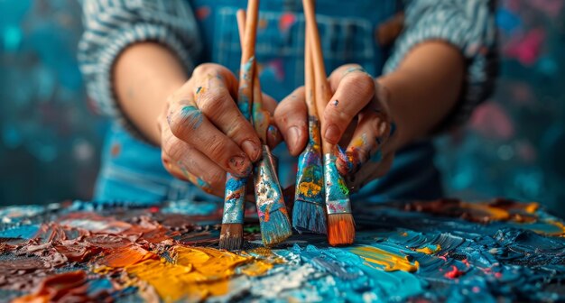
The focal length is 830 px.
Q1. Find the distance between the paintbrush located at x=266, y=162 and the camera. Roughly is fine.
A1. 0.64 m

